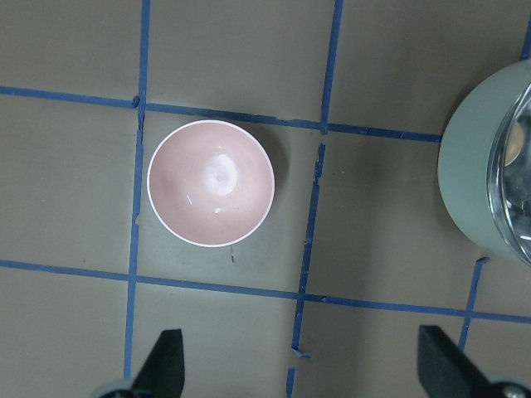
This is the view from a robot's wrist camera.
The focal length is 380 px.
To bring the fingertips to the pink bowl at (211, 178), the gripper must move 4 inches left, 2 inches up and 14 inches forward.
